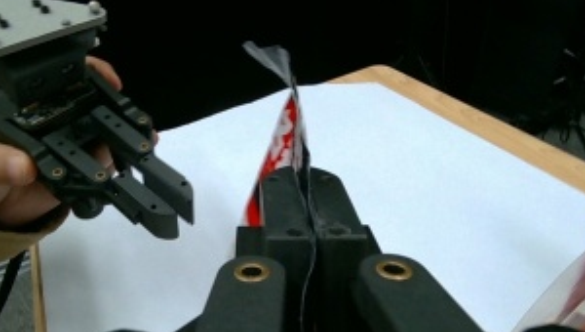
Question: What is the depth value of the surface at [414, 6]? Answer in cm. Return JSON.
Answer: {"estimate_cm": 150.0}

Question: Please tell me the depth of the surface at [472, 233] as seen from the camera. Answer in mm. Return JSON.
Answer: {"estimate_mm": 407}

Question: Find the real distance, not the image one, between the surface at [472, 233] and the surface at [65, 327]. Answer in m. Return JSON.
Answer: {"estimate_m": 0.374}

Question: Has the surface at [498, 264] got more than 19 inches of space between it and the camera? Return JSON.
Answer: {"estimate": false}

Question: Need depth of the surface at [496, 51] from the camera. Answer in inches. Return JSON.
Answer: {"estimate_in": 60.2}

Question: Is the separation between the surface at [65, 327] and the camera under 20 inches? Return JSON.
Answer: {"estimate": true}

